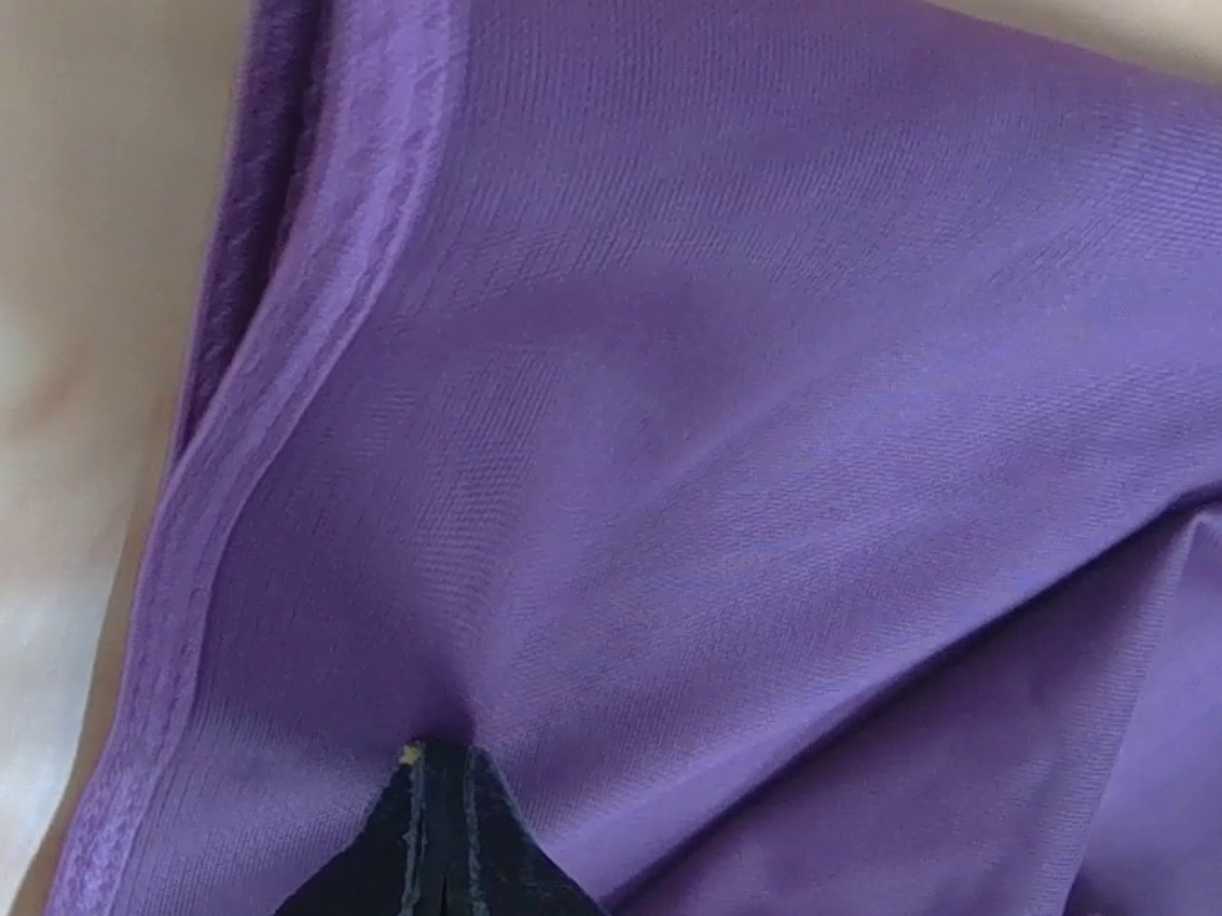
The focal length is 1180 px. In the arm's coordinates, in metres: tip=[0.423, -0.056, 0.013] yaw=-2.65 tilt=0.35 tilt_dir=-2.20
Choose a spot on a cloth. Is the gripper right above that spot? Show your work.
Cloth: pixel (889, 415)
Where the gripper would land: (439, 755)
Gap right in the image ≈ 0.052 m
Gap up in the image ≈ 0.042 m
Image right, in the arm's axes = (cos(yaw), sin(yaw)) = (cos(-2.65), sin(-2.65)) = (-0.882, -0.472)
Image up, in the arm's axes = (-sin(yaw), cos(yaw)) = (0.472, -0.882)
Move = gap right * image right + gap up * image up = 0.052 * (-0.882, -0.472) + 0.042 * (0.472, -0.882) = (-0.026, -0.062) m
Target = tip + move = (0.423, -0.056) + (-0.026, -0.062) = (0.397, -0.118) m
Distance to move = sqrt((-0.026)^2 + (-0.062)^2) = 0.067 m
Lined up (within 0.02 m)? 0.067 >= 0.02, so no
